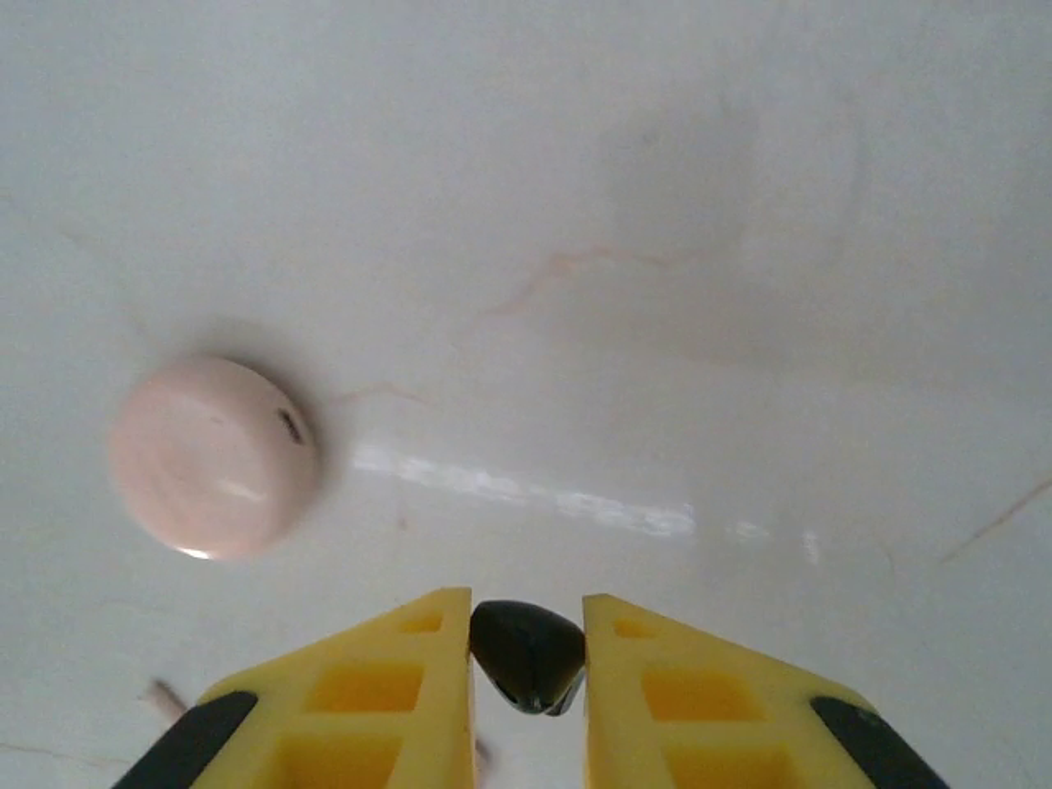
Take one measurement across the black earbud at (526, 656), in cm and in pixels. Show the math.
Physical span ≈ 1.3 cm
Edge pixels: (522, 711), (531, 603)
Apparent span = √((531 - 522)² + (711 - 603)²) = 108 px
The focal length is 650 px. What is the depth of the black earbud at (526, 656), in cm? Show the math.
Distance from the camera = focal length · physical span / apparent span = 650 · 1.3 / 108 = 7.8 cm
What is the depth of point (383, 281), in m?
0.142
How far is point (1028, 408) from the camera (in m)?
0.123
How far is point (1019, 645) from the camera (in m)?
0.139
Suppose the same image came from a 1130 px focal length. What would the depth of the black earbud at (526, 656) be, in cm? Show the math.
Distance from the camera = focal length · physical span / apparent span = 1130 · 1.3 / 108 = 13.6 cm
